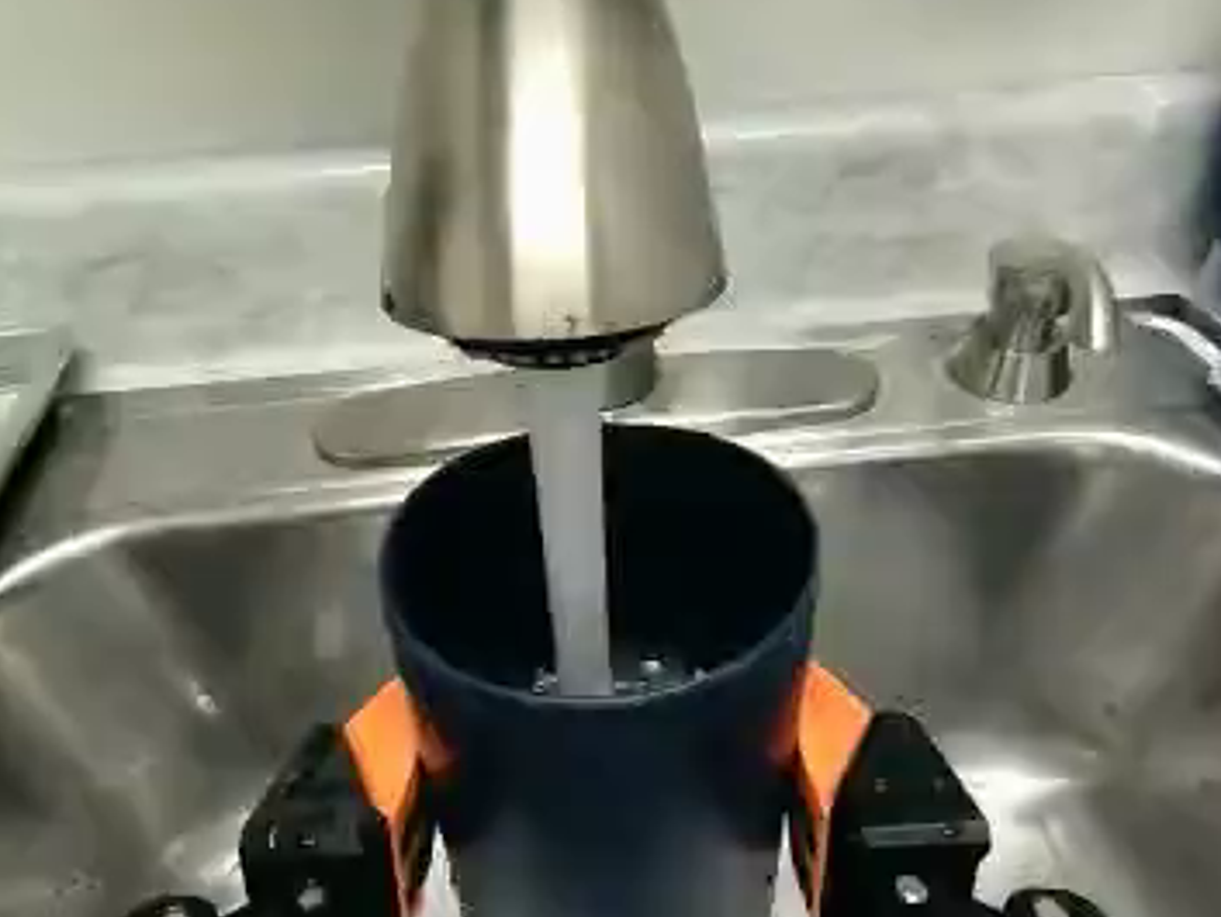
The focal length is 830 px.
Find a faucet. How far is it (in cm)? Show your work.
Position in the image: (1011, 344)
Endpoints: (1010, 401), (1074, 248)
Span in the image = sqrt((1074 - 1010)^2 + (401 - 248)^2) = 166 px
True span: about 7.2 cm
Distance = focal length * true span / span in the image = 830 * 7.2 / 166 = 36.0 cm
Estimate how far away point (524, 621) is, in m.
0.150
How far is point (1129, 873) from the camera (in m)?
0.395
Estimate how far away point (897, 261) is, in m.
0.430
